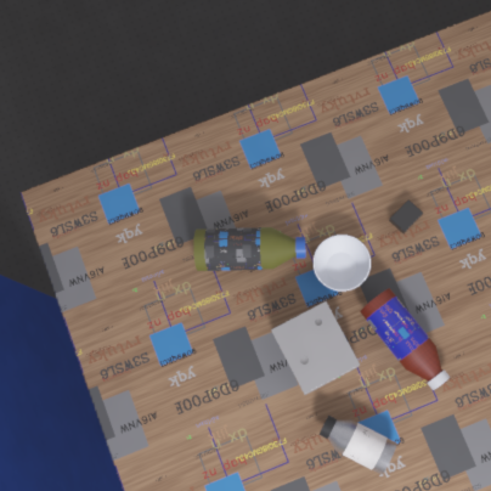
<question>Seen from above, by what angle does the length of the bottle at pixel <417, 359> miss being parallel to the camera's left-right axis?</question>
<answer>around 53 degrees</answer>
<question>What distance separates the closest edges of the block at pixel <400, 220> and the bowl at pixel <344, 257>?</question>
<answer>around 6.1 cm</answer>
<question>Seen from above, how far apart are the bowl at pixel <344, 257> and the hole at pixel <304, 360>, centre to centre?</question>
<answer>around 14.9 cm</answer>
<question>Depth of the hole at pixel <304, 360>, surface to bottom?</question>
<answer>around 0.3 cm</answer>
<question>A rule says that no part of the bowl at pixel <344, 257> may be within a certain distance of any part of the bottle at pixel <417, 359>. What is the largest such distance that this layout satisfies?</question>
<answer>around 2.9 cm</answer>
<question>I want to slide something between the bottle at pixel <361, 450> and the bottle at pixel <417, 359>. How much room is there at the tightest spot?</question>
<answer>around 8.8 cm</answer>
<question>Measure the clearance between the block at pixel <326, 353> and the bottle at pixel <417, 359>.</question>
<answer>around 3.7 cm</answer>
